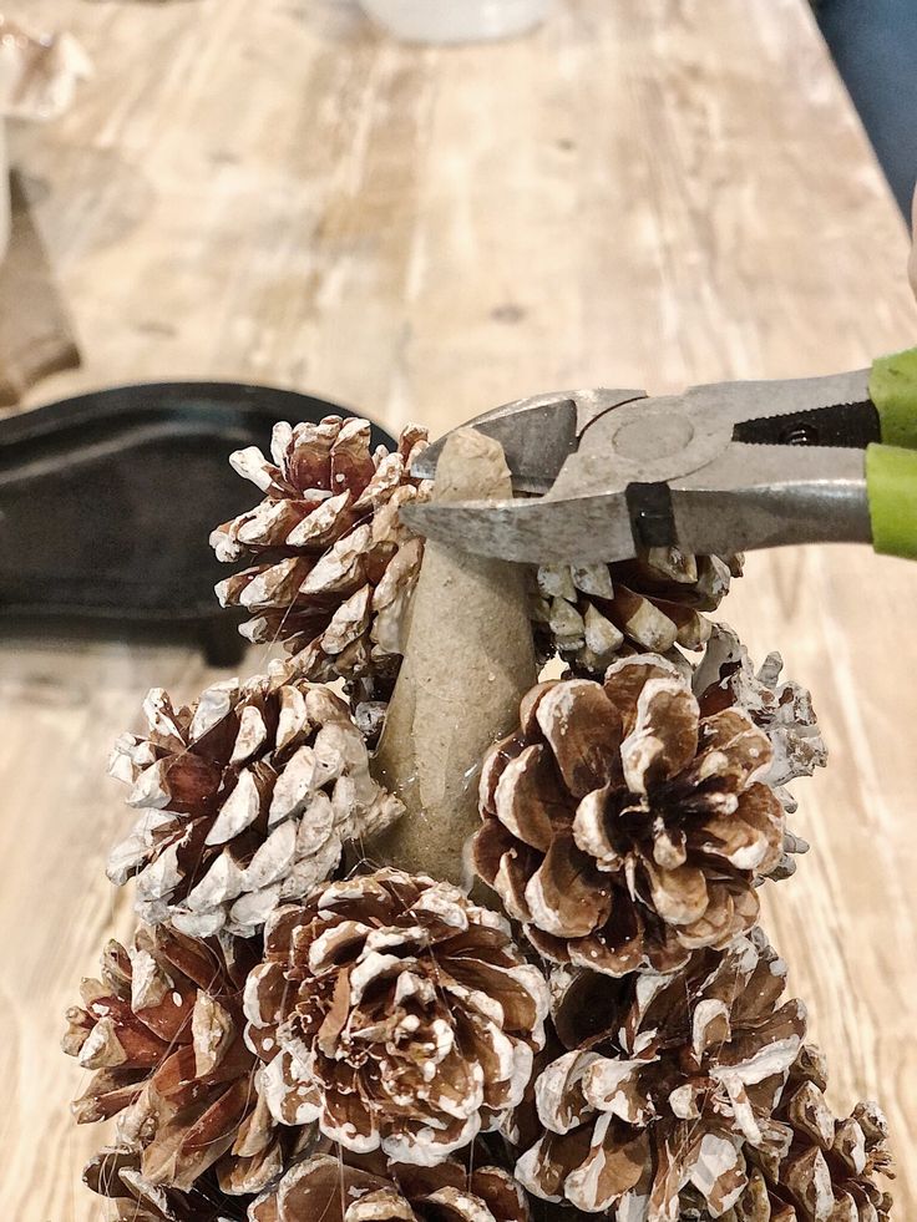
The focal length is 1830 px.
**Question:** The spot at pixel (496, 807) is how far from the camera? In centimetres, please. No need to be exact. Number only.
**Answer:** 26

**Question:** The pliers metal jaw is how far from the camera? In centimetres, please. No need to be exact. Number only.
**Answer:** 27

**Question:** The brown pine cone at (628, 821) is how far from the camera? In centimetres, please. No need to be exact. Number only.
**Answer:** 25

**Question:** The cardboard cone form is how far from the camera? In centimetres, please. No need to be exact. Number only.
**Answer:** 28

